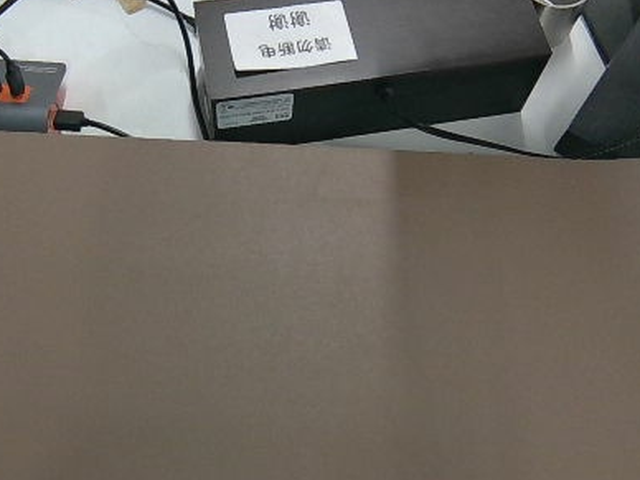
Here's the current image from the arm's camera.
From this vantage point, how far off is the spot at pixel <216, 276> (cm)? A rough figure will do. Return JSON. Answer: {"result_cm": 39}
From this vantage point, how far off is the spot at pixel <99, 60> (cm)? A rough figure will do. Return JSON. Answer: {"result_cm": 56}
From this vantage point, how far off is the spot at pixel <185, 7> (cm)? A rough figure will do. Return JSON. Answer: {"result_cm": 58}
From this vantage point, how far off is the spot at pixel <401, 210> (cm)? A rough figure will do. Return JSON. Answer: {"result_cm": 41}
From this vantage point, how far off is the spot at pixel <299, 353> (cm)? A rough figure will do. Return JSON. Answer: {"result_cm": 37}
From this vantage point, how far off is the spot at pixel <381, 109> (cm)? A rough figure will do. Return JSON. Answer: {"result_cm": 52}
